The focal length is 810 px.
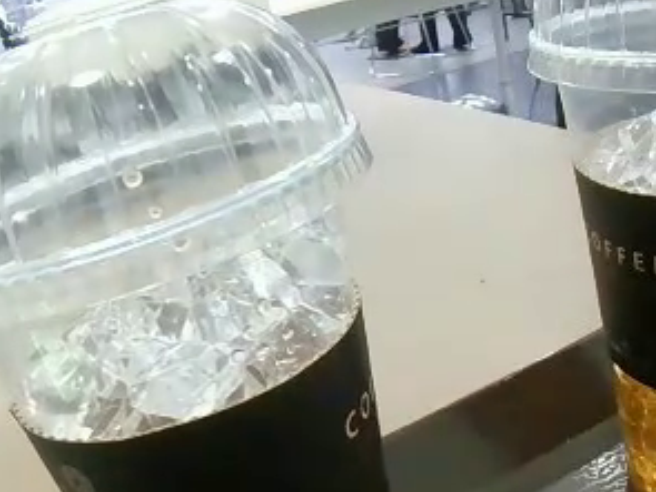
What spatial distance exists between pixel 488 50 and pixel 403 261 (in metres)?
5.02

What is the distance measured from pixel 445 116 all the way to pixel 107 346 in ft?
2.06

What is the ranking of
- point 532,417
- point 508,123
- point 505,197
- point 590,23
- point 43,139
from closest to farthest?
point 43,139
point 590,23
point 532,417
point 505,197
point 508,123

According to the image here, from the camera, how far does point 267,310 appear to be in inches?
5.21

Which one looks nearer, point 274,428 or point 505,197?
point 274,428

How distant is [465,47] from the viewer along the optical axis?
534.8cm

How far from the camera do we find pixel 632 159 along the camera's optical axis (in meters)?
0.19

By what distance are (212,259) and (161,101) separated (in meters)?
0.03

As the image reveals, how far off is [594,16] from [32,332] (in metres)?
0.14

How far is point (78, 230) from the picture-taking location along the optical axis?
0.12 metres

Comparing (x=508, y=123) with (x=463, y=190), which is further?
(x=508, y=123)

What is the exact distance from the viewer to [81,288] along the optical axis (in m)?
0.12

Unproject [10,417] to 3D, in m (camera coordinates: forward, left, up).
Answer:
(0.393, 0.167, -0.086)

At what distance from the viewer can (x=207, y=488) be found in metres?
0.14

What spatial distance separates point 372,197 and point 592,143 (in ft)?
1.23

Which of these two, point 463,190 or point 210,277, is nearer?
point 210,277

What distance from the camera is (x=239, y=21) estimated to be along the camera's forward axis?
0.14m

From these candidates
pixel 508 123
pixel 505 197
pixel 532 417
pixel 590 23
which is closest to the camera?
pixel 590 23

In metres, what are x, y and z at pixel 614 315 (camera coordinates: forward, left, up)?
(0.219, -0.082, -0.018)

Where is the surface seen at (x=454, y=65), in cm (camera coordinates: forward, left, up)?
(493.5, -78.7, 113.6)

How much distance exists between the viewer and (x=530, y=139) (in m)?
0.62

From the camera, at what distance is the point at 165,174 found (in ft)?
0.41
